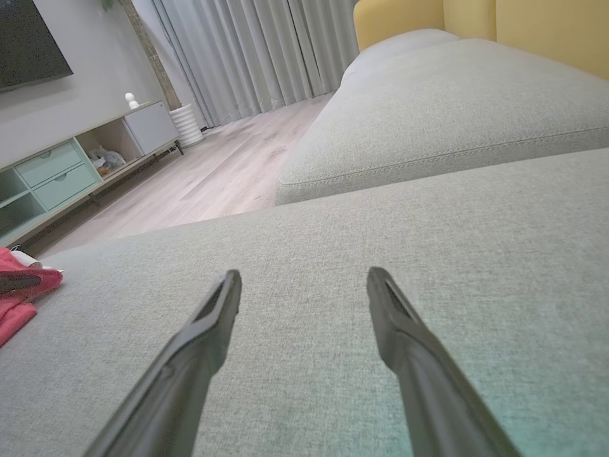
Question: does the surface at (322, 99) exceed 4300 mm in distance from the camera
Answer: No.

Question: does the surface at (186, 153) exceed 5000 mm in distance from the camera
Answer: No.

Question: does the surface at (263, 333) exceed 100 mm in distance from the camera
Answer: Yes.

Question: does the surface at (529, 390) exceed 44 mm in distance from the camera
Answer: Yes.

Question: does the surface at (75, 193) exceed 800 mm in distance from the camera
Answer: Yes.

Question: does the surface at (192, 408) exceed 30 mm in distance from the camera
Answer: Yes.

